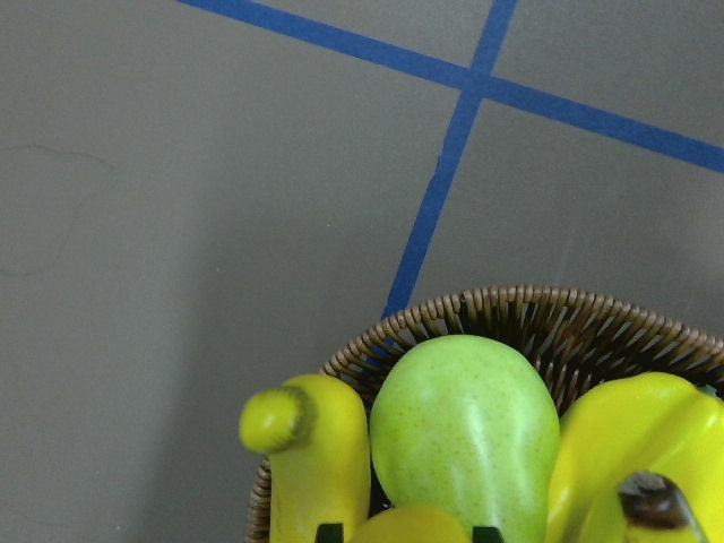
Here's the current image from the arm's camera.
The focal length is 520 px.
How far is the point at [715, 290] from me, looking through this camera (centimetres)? I'd estimate 23.2 cm.
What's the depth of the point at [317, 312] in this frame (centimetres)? Roughly 25.6 cm from the viewpoint.
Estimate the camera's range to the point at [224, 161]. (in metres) The depth is 0.255 m.
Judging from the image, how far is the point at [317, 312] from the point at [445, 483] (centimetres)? About 11.0 cm, straight-line.
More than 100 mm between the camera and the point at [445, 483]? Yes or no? yes
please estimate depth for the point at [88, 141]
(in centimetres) Looks like 26.3 cm.
